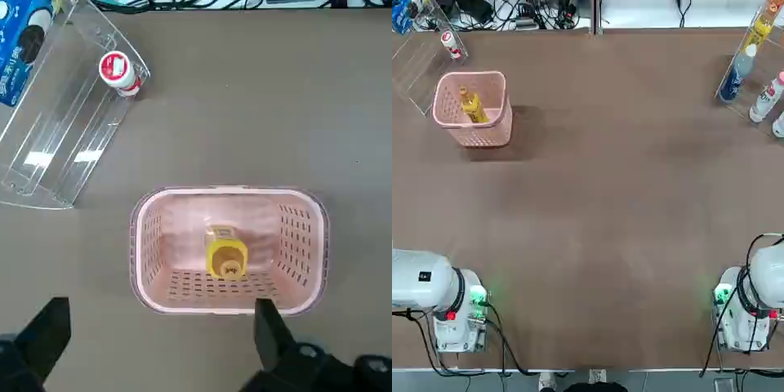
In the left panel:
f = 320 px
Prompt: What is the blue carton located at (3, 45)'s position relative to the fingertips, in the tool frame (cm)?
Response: 21.5 cm left, then 21.1 cm up, then 25.7 cm forward.

